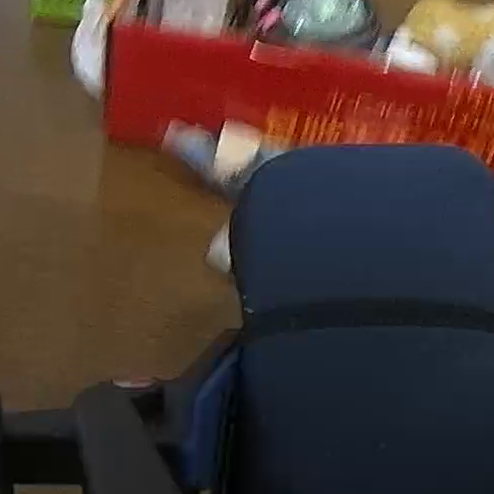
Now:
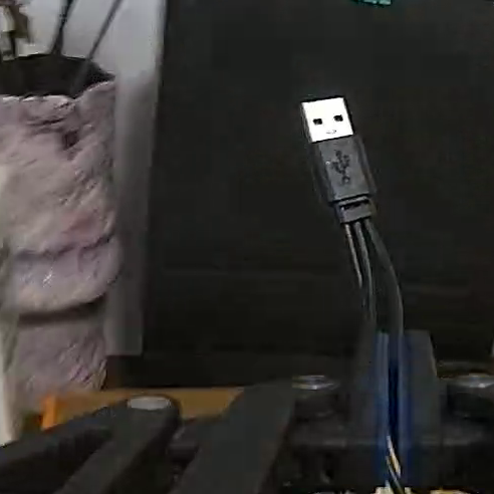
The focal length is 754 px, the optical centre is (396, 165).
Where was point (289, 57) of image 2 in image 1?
out of view
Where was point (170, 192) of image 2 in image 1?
out of view
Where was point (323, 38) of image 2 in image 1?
out of view
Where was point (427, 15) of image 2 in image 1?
out of view
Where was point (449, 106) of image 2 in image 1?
out of view
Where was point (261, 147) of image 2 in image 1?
out of view
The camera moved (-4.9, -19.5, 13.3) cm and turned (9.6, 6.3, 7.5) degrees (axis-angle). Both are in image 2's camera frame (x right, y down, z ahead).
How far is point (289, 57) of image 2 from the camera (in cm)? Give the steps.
Match in image 1: out of view, so can't triangulate
Depth by eye ≈ 46.0 cm
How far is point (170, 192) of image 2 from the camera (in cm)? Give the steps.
Match in image 1: out of view, so can't triangulate
Depth by eye ≈ 45.7 cm
